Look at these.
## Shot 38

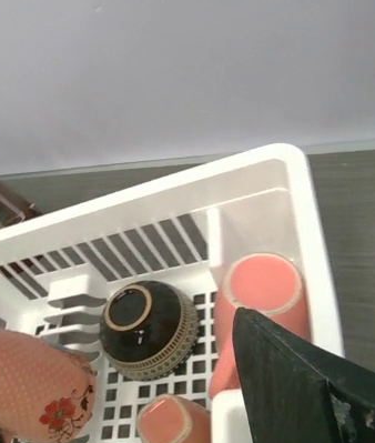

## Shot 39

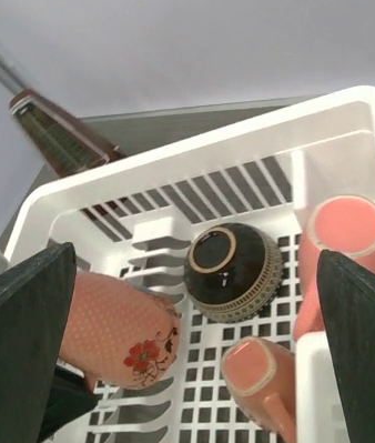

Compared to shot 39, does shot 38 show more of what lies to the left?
no
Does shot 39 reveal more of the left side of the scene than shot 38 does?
yes
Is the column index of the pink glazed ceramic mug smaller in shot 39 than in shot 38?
no
